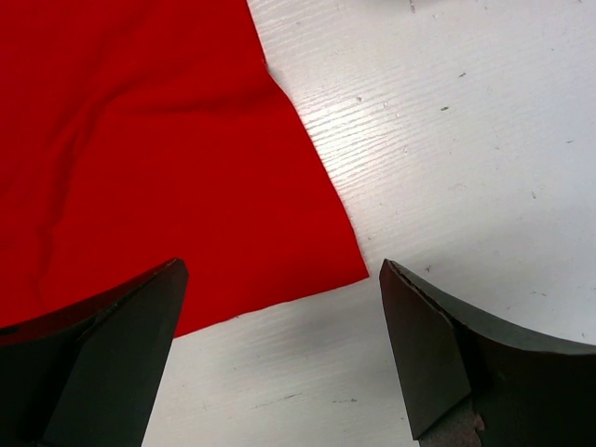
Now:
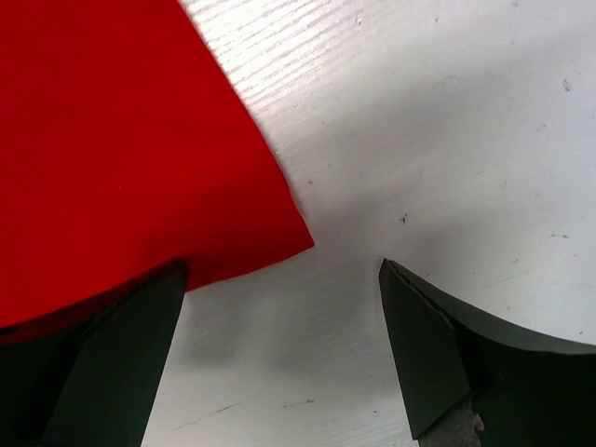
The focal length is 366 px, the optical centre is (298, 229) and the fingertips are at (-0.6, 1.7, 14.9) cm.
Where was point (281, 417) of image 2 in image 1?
[330, 410]
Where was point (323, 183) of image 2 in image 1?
[378, 240]
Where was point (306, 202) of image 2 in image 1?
[365, 250]
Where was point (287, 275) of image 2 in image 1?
[347, 296]
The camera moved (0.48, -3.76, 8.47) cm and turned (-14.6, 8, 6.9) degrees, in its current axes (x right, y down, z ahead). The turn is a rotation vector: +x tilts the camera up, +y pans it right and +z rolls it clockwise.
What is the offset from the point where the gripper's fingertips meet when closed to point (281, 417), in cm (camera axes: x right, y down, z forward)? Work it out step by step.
In image 1: (330, 410)
Lens distortion: small
Without the rotation = (330, 410) rotated by (14.6, -8, -6.9) degrees = (292, 303)
Shift in y = 303 - 417 = -114 px
Pixels from centre = 303 - 229 = 74 px
Depth = (focal length * move down - pixels from centre * move ahead) / shift = (366 * (-3.76) - 74 * 8.47) / (-114) = (-1376.16 - 626.78) / (-114) = -2002.94 / (-114) = 17.6 cm
Right of the camera ≈ -0.8 cm
Down from the camera ≈ 9.2 cm
From the fingertips = (right, down, depth) - fingertips = (-0.8, 9.2, 17.6) - (-0.6, 1.7, 14.9) = (-0.2, 7.5, 2.7) cm
Between the fingers? no
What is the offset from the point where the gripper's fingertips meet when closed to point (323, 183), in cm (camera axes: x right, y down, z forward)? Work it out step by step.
In image 1: (378, 240)
Lens distortion: small
Without the rotation = (378, 240) rotated by (14.6, -8, -6.9) degrees = (322, 139)
Shift in y = 139 - 183 = -44 px
Pixels from centre = 139 - 229 = -90 px
Depth = (focal length * move down - pixels from centre * move ahead) / shift = (366 * (-3.76) - (-90) * 8.47) / (-44) = (-1376.16 - (-762.3)) / (-44) = -613.86 / (-44) = 14.0 cm
Right of the camera = (x - centre x) * depth / focal length = (323 - 298) * 14.0 / 366 = 1.0 cm
Down from the camera = (y - centre y) * depth / focal length = (183 - 229) * 14.0 / 366 = -1.8 cm
From the fingertips = (right, down, depth) - fingertips = (1.0, -1.8, 14.0) - (-0.6, 1.7, 14.9) = (1.6, -3.5, -0.9) cm
Between the fingers? no
